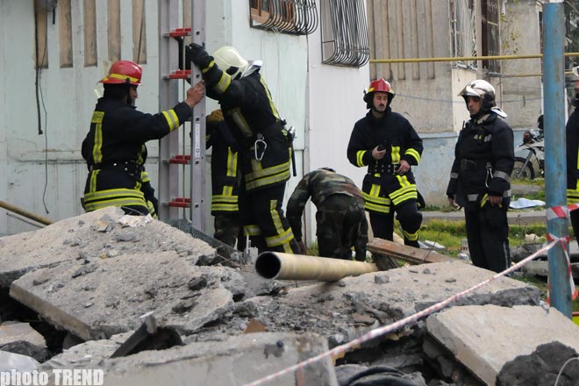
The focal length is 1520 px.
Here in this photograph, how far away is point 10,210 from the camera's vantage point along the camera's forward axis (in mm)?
14239

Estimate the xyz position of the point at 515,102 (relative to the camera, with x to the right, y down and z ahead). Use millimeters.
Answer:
(5215, -2096, 35092)

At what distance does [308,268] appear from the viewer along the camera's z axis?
22.8ft

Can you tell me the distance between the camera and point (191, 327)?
23.2 ft

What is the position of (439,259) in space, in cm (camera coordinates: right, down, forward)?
(94, 42, 955)

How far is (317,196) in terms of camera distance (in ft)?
37.6

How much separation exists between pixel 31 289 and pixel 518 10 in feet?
94.4

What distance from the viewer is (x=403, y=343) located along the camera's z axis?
24.6 feet

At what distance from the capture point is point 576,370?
684 cm

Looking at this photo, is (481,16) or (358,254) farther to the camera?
(481,16)

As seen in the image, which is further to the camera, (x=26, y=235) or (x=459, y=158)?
(x=459, y=158)

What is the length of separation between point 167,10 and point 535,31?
81.6 feet

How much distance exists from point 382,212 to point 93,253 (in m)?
5.38

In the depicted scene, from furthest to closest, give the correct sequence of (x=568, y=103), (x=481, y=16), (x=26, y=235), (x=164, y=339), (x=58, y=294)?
1. (x=568, y=103)
2. (x=481, y=16)
3. (x=26, y=235)
4. (x=58, y=294)
5. (x=164, y=339)

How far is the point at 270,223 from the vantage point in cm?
1186

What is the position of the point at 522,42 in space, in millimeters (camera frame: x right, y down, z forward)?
(5478, -3539, 35756)

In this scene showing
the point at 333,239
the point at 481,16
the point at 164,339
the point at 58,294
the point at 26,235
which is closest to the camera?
the point at 164,339

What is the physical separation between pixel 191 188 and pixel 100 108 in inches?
43.1

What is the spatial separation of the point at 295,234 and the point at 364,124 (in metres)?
2.20

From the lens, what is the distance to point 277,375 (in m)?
4.98

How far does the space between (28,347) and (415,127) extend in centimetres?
1948

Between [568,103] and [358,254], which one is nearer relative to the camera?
[358,254]

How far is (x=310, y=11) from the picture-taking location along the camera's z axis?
16.3 metres
